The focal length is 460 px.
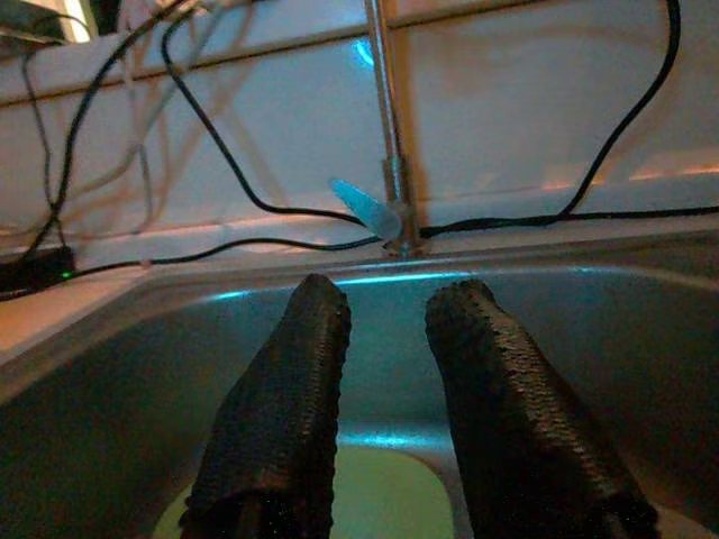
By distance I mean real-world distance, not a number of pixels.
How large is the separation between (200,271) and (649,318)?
394 millimetres

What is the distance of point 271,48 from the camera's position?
403mm

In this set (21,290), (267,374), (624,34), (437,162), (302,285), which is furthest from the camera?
(21,290)

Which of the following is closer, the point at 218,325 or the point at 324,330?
the point at 324,330

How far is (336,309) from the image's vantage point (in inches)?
3.55

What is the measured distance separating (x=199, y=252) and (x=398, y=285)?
24.7 cm

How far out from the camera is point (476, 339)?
0.08 metres

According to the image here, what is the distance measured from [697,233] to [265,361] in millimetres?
391

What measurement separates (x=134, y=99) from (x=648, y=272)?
46.9cm

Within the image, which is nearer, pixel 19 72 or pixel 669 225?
pixel 669 225

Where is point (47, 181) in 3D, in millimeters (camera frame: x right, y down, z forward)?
(-346, -85, 494)

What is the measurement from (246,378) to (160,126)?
1.490 ft

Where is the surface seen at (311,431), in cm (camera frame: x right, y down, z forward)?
(-0.7, 2.3, 6.0)

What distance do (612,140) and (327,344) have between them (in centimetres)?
36.9

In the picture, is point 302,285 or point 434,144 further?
point 434,144

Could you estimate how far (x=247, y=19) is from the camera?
1.282 ft

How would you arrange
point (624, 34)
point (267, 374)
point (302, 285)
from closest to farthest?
point (267, 374)
point (302, 285)
point (624, 34)

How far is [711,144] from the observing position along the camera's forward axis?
374 mm

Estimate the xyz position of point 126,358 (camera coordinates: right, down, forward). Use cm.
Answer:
(-19.1, 8.2, 36.4)

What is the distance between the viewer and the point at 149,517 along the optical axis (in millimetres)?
359

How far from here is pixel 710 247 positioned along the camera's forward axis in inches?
12.78

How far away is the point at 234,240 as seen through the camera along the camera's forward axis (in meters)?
0.49

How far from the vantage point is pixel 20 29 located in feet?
1.43
